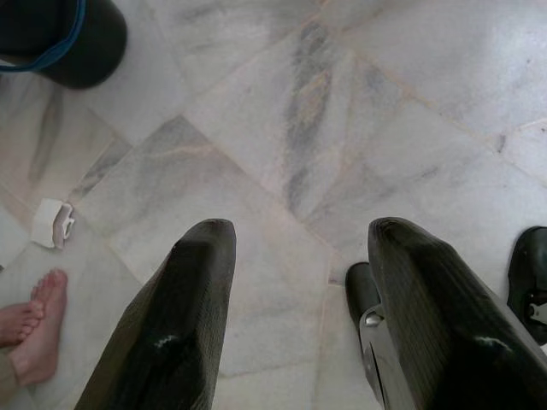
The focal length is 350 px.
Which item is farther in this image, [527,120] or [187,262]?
[527,120]

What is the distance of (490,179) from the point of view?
61.2cm

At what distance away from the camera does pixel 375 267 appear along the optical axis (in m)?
0.099

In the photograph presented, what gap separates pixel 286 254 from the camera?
0.674 metres

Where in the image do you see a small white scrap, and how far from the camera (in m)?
[51,223], 0.794 m

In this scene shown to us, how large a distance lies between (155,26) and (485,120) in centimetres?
74.3

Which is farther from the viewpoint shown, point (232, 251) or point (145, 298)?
point (232, 251)

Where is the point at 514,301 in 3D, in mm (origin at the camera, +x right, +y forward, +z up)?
(396, 576, -155)

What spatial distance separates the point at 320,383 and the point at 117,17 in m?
0.911

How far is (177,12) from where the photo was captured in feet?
2.632

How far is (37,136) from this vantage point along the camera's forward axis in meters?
0.864

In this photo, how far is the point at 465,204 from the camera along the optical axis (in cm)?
61.7

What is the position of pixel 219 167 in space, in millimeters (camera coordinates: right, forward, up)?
(-119, 723, 82)

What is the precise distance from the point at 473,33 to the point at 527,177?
0.284 m

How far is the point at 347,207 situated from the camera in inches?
25.97

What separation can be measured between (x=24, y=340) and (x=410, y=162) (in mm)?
884

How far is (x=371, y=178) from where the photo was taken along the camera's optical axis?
656 millimetres

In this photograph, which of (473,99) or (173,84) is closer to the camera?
(473,99)
